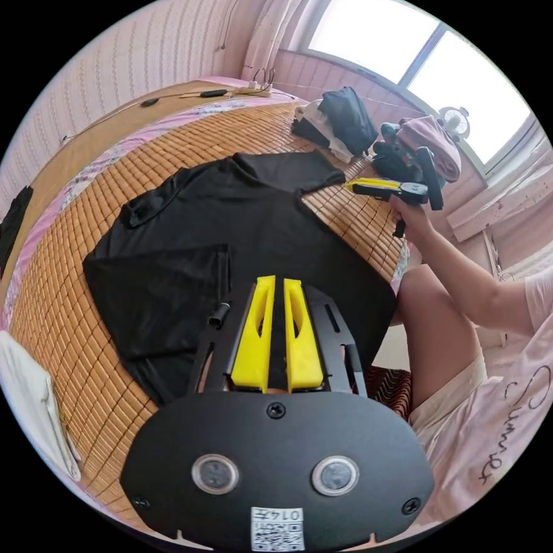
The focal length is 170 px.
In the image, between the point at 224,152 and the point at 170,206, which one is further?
the point at 224,152

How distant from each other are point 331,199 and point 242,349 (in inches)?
16.32

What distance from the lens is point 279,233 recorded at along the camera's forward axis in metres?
0.31

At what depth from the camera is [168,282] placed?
9.51 inches

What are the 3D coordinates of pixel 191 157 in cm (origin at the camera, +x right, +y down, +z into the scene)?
(-22.6, -31.3, 35.1)

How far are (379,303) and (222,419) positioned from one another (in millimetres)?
356

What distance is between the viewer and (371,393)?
32.6 centimetres

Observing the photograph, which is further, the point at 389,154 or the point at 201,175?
the point at 389,154

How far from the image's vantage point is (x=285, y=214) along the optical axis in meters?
0.33

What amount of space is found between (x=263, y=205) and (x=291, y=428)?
34.9cm

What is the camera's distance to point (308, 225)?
0.33m

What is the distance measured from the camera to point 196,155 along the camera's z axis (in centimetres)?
35.7

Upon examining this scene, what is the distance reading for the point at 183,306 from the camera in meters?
0.23

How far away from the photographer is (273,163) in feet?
1.27

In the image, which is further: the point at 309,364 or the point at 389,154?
the point at 389,154

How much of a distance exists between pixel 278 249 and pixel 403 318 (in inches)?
13.88

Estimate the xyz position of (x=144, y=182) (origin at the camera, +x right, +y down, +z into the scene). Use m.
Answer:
(-0.320, -0.225, 0.300)

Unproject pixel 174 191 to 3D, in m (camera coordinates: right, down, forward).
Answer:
(-0.219, -0.181, 0.298)

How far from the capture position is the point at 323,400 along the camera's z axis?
47 mm

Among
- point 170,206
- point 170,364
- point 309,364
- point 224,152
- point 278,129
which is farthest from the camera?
point 278,129

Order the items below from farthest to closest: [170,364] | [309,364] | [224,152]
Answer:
[224,152]
[170,364]
[309,364]

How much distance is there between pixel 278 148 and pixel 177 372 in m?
0.59

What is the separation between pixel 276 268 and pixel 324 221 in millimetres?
161
